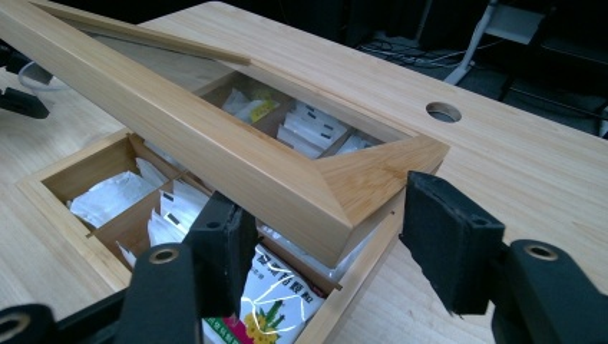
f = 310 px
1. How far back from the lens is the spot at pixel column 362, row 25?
1.982 m.
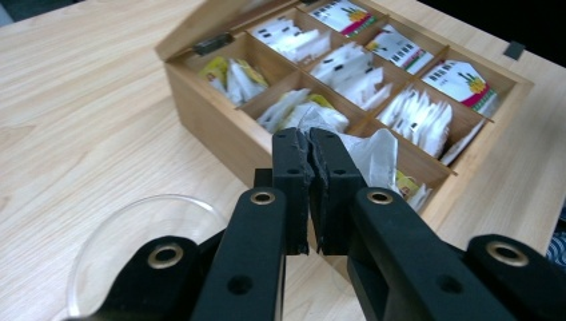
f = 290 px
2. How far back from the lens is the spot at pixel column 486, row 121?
0.225 m.
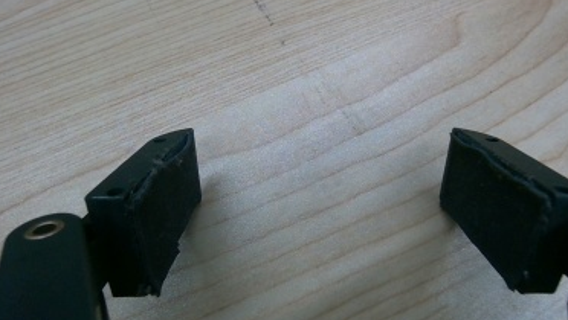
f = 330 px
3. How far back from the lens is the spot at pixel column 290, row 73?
0.121 m.
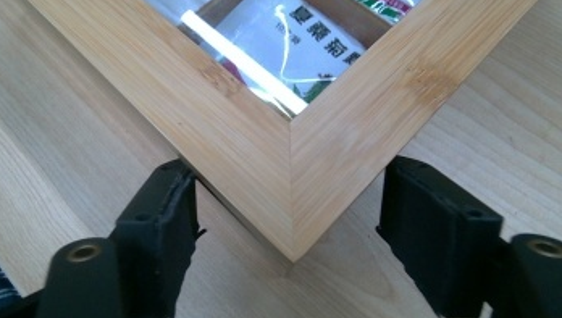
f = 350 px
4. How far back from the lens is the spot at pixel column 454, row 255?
0.073 m.
